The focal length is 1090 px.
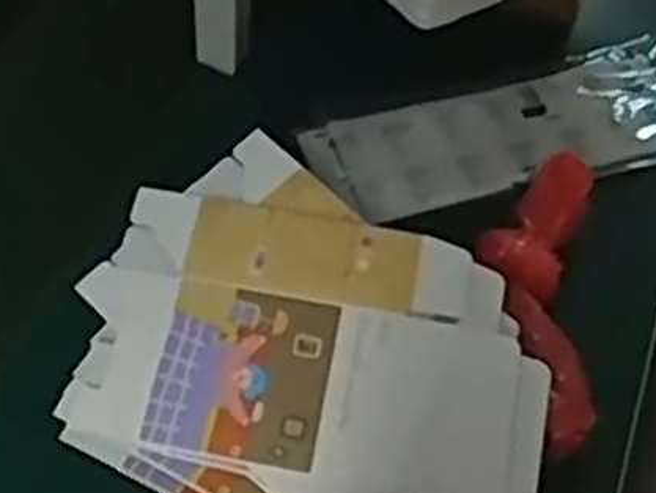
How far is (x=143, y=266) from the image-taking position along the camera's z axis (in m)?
0.749

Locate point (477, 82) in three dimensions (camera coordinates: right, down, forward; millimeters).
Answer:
(135, -148, 974)

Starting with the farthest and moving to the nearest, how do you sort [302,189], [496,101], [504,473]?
[496,101] → [302,189] → [504,473]

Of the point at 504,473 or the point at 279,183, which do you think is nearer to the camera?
the point at 504,473

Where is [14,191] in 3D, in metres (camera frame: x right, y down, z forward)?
(-0.303, -0.054, 1.048)

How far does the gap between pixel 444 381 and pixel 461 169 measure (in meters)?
0.259

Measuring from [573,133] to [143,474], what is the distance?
450 mm

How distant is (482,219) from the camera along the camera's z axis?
0.813 meters

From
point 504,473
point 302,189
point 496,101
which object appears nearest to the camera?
point 504,473

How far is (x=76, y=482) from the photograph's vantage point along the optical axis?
0.745m

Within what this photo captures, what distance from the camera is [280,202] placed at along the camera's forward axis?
2.532ft

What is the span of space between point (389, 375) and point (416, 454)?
0.051m

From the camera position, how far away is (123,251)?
2.493ft

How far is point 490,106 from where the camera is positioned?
966 millimetres

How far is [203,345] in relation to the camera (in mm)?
730

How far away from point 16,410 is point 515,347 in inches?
13.22

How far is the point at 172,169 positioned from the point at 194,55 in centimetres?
13.3

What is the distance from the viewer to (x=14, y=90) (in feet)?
3.337

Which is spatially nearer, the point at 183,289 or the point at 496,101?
the point at 183,289

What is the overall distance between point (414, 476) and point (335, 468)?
49 mm

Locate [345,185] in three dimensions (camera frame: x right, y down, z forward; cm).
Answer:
(1.4, -5.1, 89.0)

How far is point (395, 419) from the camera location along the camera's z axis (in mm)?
698

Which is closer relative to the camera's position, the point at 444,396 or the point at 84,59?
the point at 444,396
